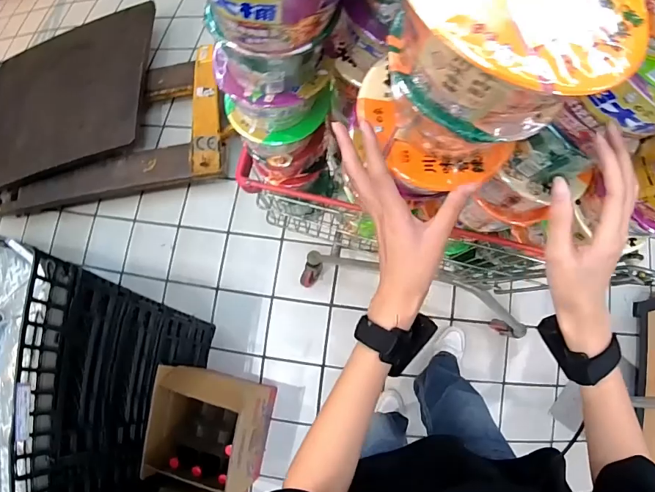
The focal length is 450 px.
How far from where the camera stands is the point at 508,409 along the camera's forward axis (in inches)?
54.75

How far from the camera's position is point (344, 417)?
403mm

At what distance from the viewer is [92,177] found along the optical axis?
5.584 feet

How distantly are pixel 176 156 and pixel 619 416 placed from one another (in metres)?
1.639

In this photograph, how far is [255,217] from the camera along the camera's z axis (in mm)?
1668

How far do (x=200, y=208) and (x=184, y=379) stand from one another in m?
0.726

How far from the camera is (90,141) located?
1.481m

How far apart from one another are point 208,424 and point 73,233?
973 mm

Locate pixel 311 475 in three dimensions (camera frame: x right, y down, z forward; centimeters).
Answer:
(-2.4, 21.6, 39.1)

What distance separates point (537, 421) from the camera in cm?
134.8

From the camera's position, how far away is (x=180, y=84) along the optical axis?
175.3 centimetres

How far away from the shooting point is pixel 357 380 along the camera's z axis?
0.407 meters

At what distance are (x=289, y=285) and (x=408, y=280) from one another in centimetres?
115.5

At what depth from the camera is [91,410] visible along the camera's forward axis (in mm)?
816

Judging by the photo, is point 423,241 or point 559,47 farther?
point 423,241

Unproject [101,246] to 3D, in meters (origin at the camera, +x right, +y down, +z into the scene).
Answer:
(-0.938, -0.004, 1.688)

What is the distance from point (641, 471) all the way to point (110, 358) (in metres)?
0.984

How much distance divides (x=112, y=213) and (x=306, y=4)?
1.645 metres

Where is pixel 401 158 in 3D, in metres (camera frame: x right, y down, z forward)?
(0.064, -0.076, 0.386)
